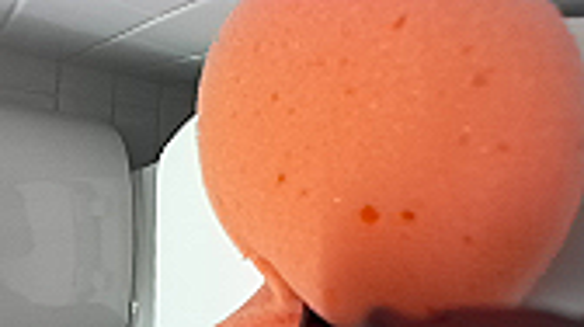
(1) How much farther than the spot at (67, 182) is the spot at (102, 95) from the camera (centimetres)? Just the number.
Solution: 15.2
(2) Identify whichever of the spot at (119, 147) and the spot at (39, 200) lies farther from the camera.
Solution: spot at (119, 147)
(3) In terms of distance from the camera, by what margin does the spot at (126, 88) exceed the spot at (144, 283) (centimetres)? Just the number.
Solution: 14.7
